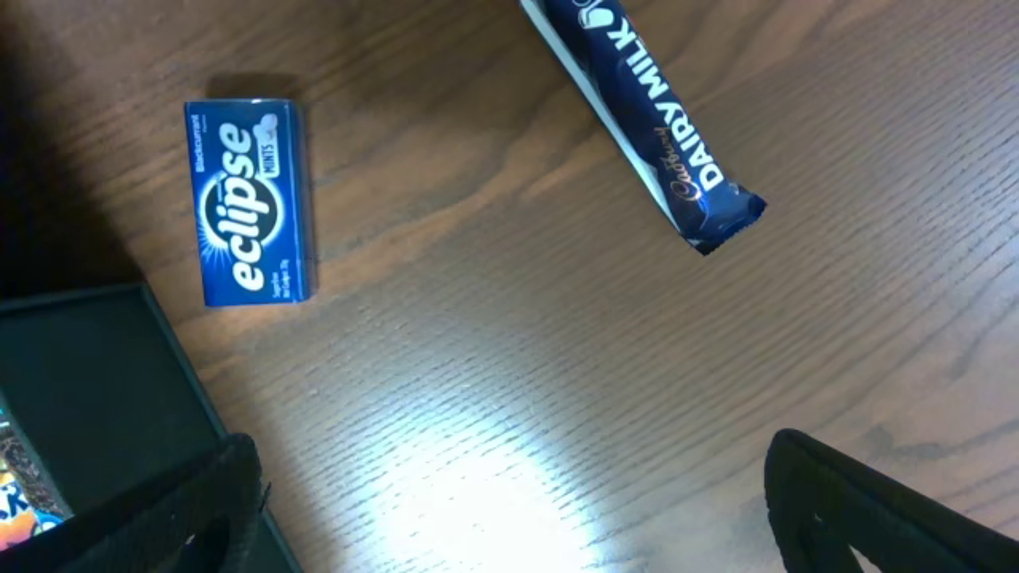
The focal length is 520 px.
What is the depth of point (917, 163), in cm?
24.0
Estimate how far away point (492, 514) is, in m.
0.24
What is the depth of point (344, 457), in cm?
23.1
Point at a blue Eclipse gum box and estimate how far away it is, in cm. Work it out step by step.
Pixel: (245, 132)
Edge pixels: (242, 100), (261, 303)
Size in pixels = sqrt((261 - 242)^2 + (303 - 100)^2) = 204 px
True size ≈ 7.6 cm
Distance from the camera = focal length * true size / size in pixels = 520 * 7.6 / 204 = 19.4 cm
